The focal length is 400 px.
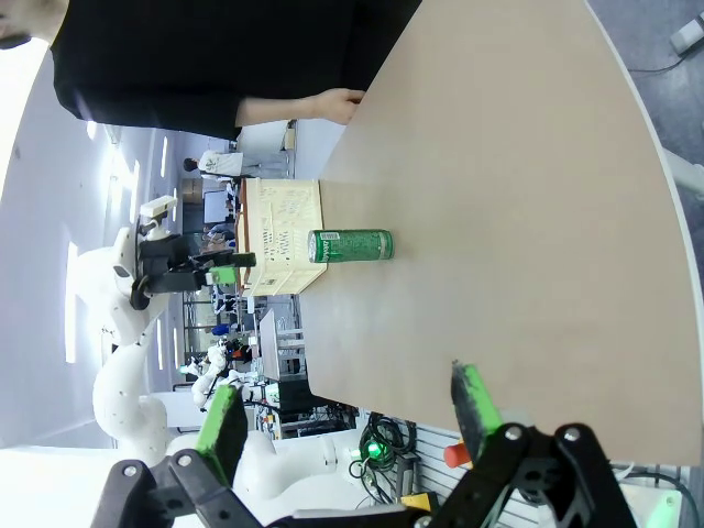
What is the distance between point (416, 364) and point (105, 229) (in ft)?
15.45

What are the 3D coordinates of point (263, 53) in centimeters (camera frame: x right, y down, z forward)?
(-18.6, -44.1, 70.3)

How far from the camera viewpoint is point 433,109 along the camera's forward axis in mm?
518

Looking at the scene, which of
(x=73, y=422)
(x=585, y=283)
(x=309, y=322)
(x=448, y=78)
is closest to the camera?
(x=585, y=283)

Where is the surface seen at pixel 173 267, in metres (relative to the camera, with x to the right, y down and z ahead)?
(-0.286, -0.009, 0.579)

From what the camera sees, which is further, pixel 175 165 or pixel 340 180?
pixel 175 165

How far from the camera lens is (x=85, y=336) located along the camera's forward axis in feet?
10.91

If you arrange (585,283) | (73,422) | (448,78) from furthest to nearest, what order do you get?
(73,422) → (448,78) → (585,283)

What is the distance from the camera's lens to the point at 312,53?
2.414ft

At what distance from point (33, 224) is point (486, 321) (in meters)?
3.43

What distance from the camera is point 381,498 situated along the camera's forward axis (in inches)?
36.72

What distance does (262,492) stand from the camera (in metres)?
0.90

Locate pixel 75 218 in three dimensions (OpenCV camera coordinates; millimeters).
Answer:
(-2801, -551, 3272)

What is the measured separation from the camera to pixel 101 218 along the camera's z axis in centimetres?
400.4

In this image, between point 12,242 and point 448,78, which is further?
point 12,242

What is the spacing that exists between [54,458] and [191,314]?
367.5cm

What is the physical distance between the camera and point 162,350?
4.78 meters

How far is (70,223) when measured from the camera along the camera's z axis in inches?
124.99

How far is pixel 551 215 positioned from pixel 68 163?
4.20 m

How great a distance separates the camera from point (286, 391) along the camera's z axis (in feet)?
10.15

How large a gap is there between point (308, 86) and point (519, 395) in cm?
72.2

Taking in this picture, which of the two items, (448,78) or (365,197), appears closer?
(448,78)

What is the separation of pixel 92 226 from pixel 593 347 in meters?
4.67
